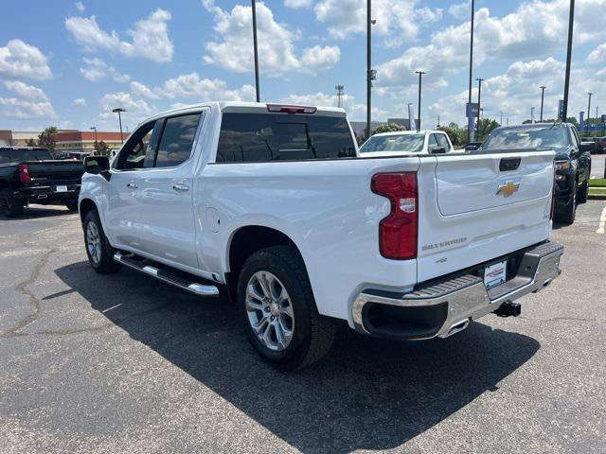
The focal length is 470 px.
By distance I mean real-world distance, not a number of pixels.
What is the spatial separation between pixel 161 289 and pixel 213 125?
2.46 meters

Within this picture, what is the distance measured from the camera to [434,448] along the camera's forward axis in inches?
99.7

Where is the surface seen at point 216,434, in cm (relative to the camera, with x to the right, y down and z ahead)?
(-51, 121, 273)

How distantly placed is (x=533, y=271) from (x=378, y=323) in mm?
1378

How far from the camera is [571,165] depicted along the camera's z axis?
27.7 feet

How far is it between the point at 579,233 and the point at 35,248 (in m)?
9.57

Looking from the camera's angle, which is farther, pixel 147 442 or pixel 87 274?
pixel 87 274

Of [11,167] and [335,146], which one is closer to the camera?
[335,146]

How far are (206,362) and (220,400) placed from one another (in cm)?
58

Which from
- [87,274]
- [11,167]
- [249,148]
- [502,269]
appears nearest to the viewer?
[502,269]

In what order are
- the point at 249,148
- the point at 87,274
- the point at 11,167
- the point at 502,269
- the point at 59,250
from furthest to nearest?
1. the point at 11,167
2. the point at 59,250
3. the point at 87,274
4. the point at 249,148
5. the point at 502,269

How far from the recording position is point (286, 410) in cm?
295

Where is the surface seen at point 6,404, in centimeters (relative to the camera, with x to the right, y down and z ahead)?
(-200, 120, 316)

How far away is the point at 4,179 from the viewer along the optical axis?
1306 cm

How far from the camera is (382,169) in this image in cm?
251

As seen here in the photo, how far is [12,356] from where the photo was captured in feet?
12.8

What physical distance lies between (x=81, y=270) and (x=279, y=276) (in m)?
4.65

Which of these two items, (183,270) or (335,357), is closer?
(335,357)

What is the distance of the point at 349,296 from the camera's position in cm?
276

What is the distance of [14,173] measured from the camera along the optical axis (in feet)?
42.2

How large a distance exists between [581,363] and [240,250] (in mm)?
2692

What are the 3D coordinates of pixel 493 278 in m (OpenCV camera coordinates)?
(1.29, 0.35, 3.16)

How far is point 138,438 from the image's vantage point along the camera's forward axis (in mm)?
2723
